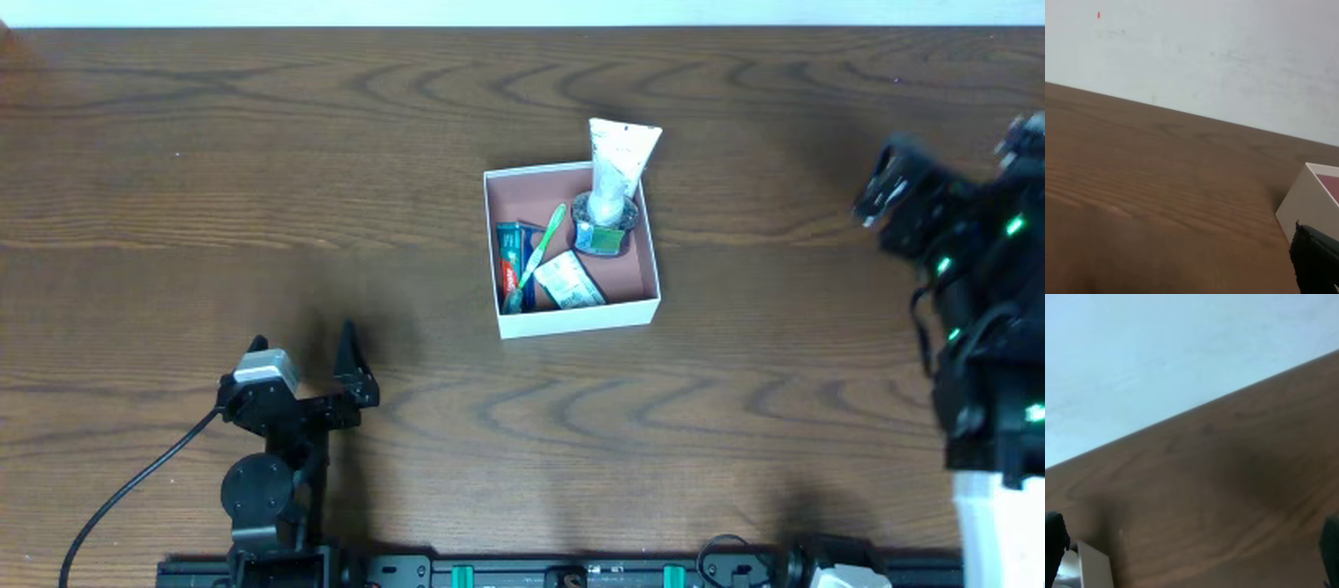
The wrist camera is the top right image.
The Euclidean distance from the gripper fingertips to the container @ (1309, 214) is 26.3 cm.
